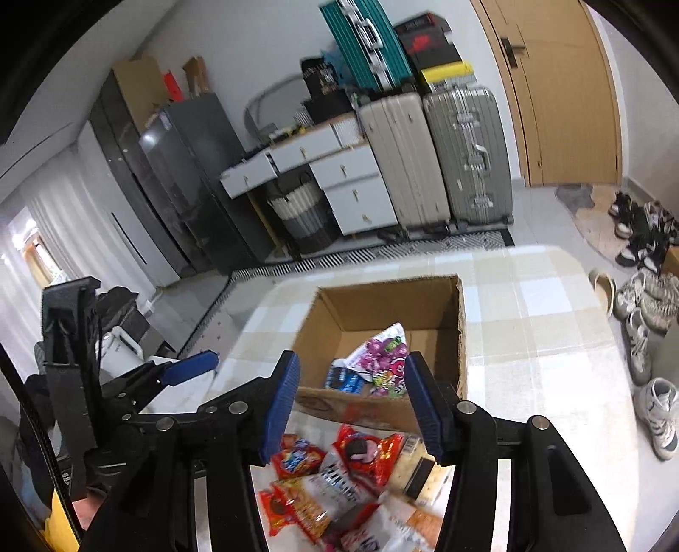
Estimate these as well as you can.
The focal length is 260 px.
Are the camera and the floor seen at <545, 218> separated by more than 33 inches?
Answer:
Yes.
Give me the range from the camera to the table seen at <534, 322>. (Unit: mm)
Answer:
340 millimeters.
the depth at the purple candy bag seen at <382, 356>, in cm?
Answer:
34.6 centimeters.
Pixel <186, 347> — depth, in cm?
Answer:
170.0 centimeters.
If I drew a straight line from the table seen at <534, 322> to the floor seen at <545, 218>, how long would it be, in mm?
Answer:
1534 millimeters.
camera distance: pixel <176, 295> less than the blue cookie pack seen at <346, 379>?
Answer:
No.
